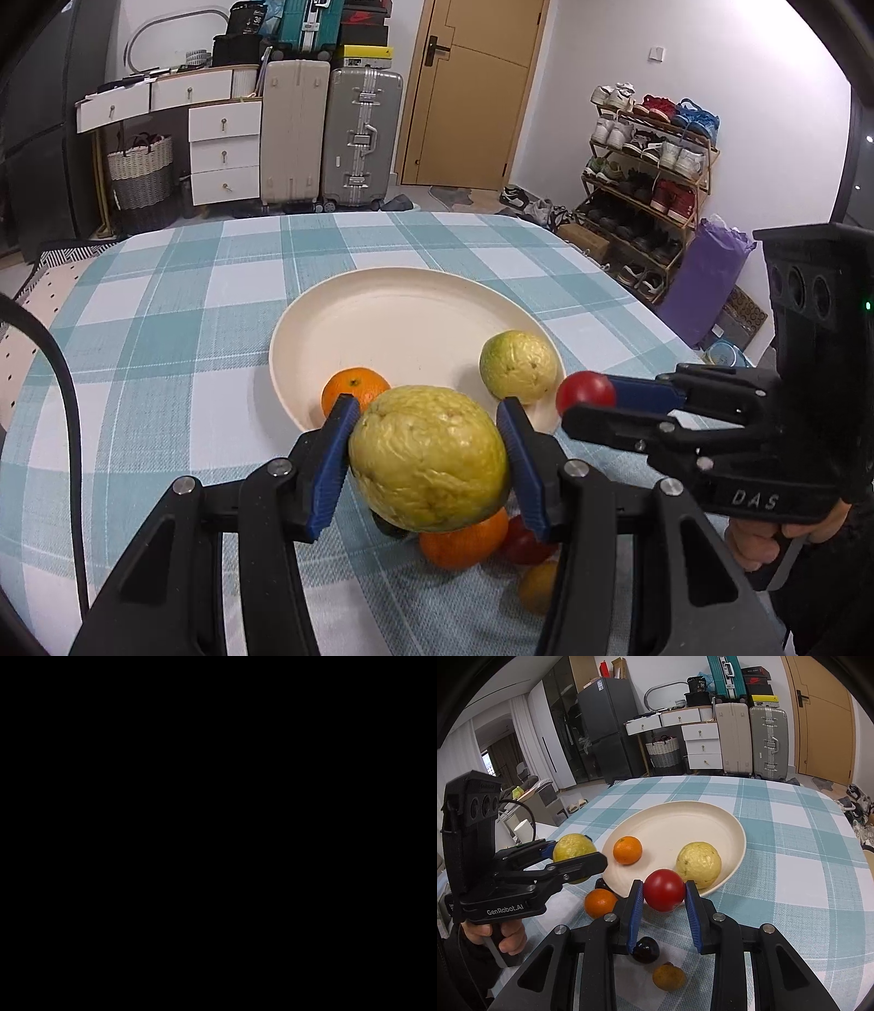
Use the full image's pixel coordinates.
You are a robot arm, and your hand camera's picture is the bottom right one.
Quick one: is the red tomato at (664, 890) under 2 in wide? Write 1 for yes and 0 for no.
1
